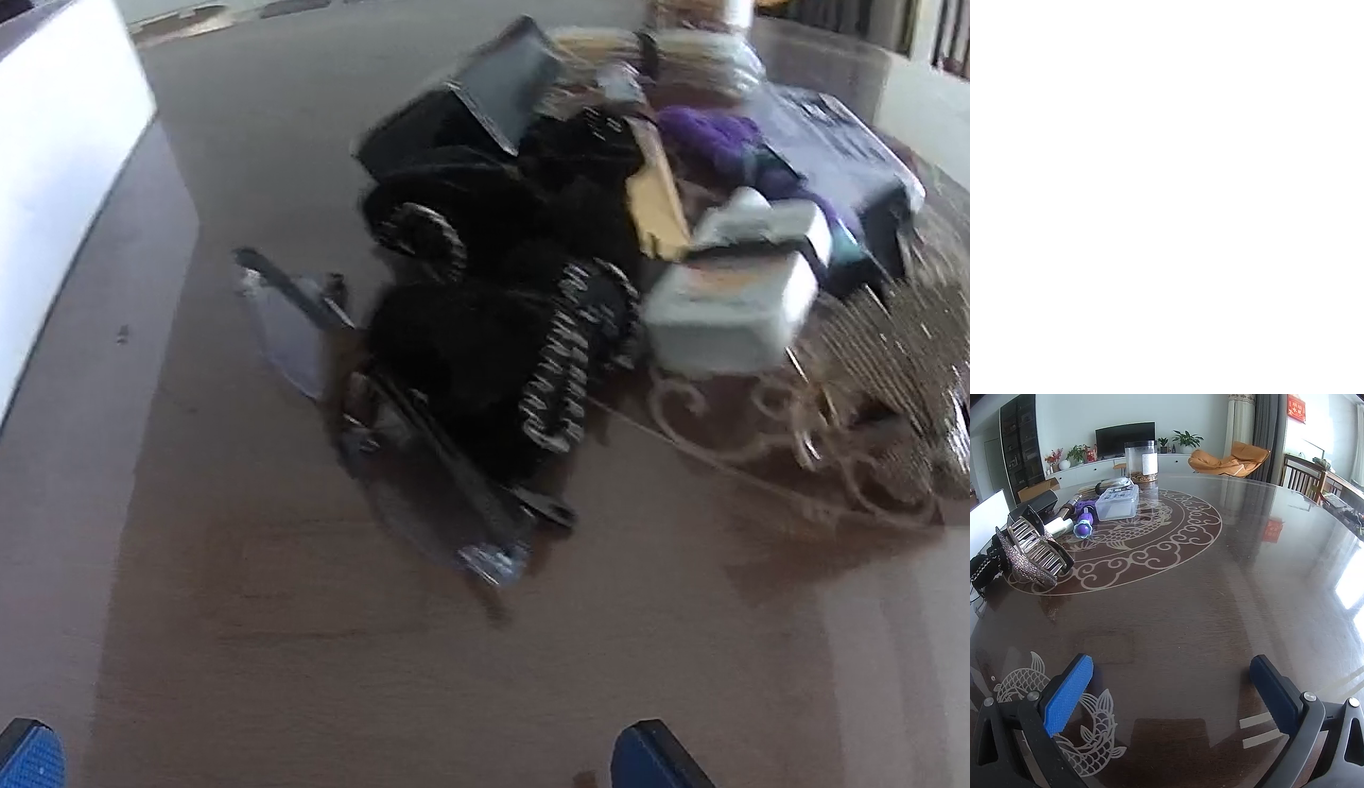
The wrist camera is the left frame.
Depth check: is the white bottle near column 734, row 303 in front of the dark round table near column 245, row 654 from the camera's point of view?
no
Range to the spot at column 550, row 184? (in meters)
0.201 m
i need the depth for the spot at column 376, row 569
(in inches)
5.9 in
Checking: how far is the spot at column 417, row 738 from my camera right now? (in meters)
0.123 m
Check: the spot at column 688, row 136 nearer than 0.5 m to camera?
yes
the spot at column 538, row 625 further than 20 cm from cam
no
